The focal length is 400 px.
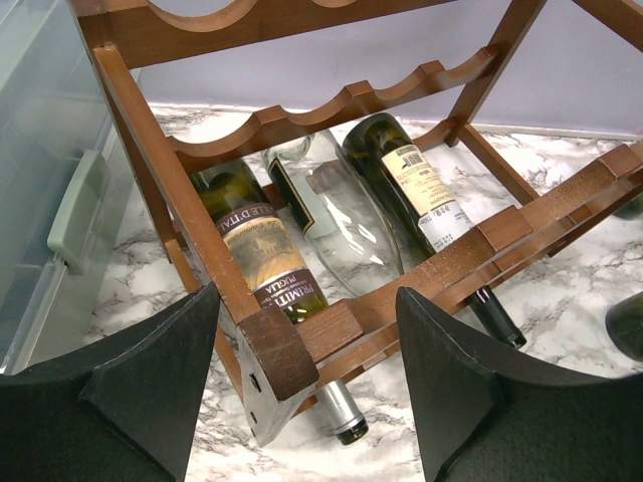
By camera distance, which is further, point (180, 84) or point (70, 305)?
point (180, 84)

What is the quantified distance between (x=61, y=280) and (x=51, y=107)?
12.4cm

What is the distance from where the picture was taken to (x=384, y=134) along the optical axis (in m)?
0.444

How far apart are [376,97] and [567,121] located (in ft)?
1.383

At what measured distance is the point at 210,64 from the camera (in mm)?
501

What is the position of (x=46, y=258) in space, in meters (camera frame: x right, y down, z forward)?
(-0.198, 0.009, 0.277)

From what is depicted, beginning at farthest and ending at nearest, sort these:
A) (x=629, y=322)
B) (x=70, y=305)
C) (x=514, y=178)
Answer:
(x=514, y=178) → (x=629, y=322) → (x=70, y=305)

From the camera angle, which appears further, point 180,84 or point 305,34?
point 180,84

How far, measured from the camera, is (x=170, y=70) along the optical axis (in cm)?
50.4

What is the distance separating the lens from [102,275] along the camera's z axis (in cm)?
38.5

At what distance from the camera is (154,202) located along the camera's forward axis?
1.077 ft

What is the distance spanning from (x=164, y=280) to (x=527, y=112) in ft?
1.901

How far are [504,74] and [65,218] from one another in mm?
561

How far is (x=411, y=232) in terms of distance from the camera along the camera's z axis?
42.4cm

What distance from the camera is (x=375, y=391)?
38.5 cm

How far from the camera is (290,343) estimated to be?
12.3 centimetres

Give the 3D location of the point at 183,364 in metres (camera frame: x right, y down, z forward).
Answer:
(-0.040, 0.033, 0.111)

